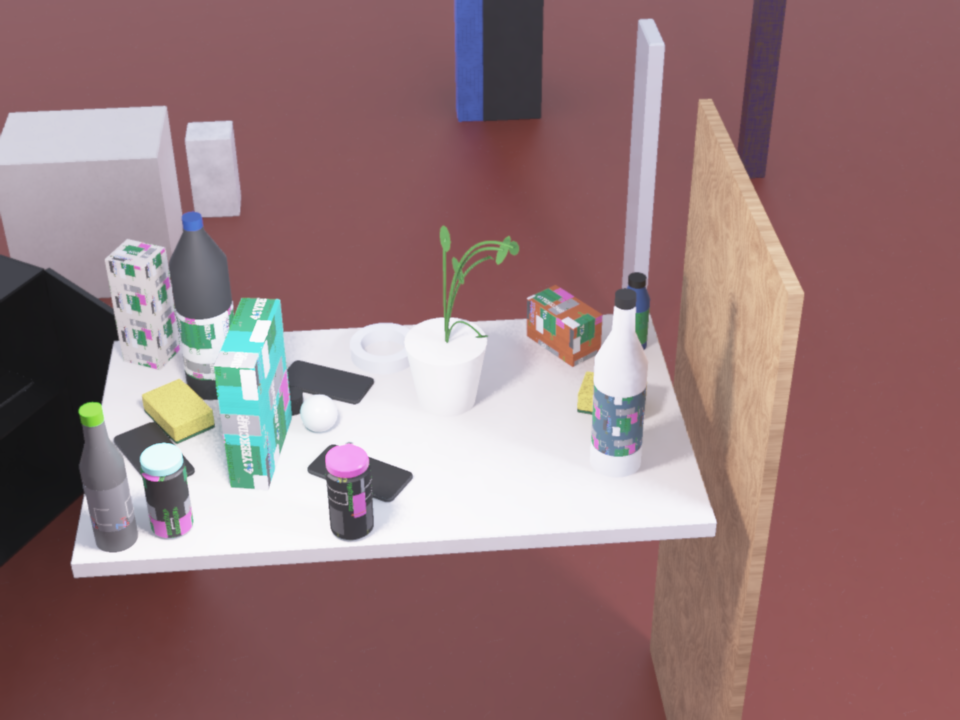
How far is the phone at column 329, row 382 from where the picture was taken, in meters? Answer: About 2.38 metres.
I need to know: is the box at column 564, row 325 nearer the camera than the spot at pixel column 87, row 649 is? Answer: Yes
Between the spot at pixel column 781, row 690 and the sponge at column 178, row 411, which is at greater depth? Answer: The spot at pixel column 781, row 690, it's more distant.
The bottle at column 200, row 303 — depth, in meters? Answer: I'd say 2.25 metres.
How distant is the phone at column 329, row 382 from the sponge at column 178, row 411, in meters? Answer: Roughly 0.25 metres.
